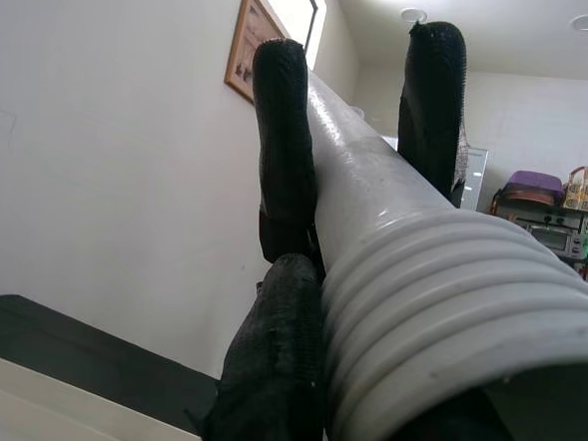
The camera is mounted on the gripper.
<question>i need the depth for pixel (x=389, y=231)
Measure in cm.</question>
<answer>About 6.8 cm.</answer>
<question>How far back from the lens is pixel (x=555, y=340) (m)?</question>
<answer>That's 0.060 m.</answer>
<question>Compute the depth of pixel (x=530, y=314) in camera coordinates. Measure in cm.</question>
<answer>It's 6.4 cm away.</answer>
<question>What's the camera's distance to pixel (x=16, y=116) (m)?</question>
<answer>About 0.748 m from the camera.</answer>
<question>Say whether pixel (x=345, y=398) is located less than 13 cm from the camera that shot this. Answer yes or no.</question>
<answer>Yes.</answer>
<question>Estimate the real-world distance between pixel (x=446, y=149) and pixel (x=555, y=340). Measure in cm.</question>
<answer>approx 6.1 cm</answer>
